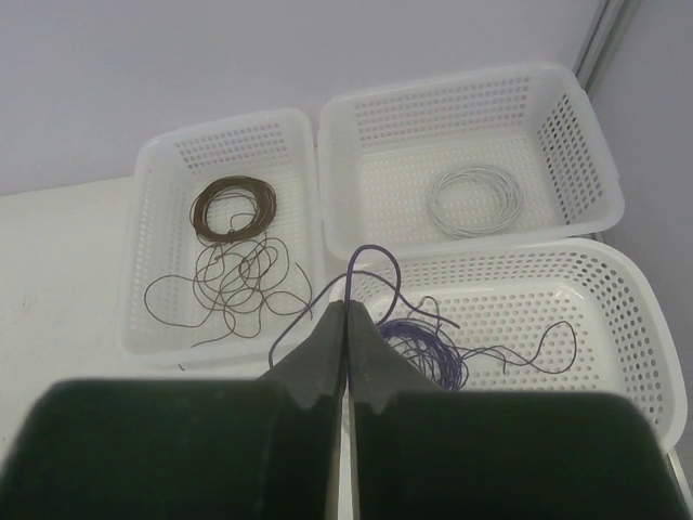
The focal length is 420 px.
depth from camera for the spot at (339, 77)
Approximately 58.6 centimeters.
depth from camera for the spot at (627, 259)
Approximately 46.9 centimeters.
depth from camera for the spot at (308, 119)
Approximately 60.2 centimeters.
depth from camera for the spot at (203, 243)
Approximately 65.9 centimeters.
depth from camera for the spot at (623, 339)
Approximately 49.0 centimeters.
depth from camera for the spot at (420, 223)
Approximately 62.1 centimeters.
